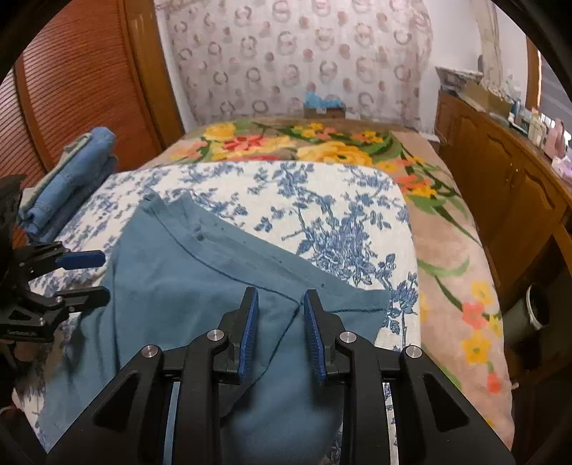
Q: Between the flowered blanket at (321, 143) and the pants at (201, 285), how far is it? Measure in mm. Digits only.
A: 954
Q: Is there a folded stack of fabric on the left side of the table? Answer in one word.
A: Yes
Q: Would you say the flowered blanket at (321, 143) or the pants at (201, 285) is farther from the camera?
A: flowered blanket
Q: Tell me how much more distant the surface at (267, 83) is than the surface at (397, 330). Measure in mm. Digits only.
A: 1465
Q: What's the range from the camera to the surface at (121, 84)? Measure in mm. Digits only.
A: 741
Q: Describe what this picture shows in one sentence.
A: Black gripper fingers reach toward a blue-grey garment spread over a table with floral coverings, with folded clothes on the left, a wooden sideboard on the right and a patterned curtain behind.
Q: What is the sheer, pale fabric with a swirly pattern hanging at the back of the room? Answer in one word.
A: Curtain
